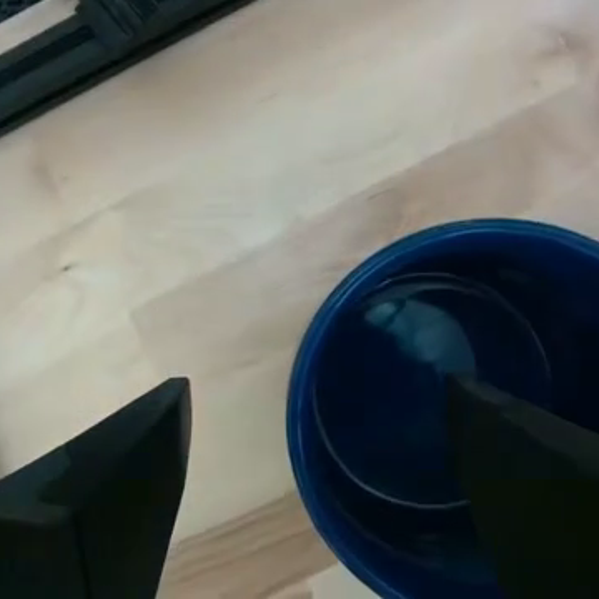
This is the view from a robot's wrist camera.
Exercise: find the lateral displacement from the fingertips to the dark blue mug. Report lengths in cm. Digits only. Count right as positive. +8.0
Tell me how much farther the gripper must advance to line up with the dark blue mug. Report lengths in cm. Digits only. 9.8
